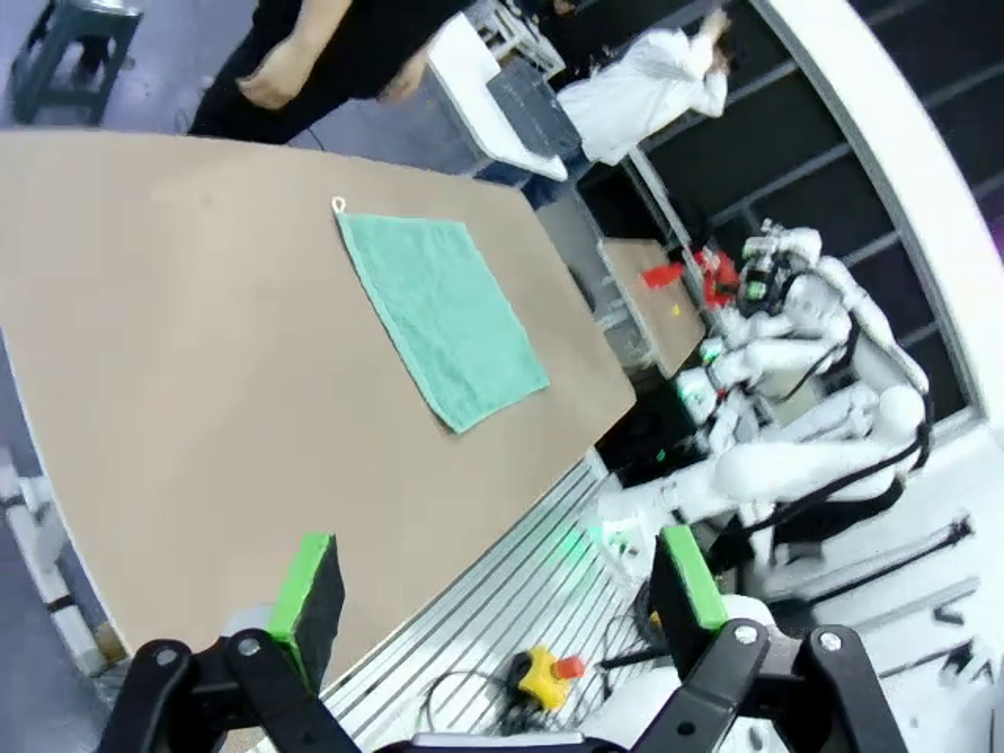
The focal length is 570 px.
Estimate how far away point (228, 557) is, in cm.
41.4
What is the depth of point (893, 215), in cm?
340.0
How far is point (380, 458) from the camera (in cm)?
60.4
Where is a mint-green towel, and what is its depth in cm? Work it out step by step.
Pixel: (461, 341)
Edge pixels: (393, 218), (499, 410)
Apparent size = √((499 − 393)² + (410 − 218)²) = 219 px
Physical size ≈ 32.8 cm
Depth = focal length × physical size / apparent size = 570 × 32.8 / 219 = 85.4 cm
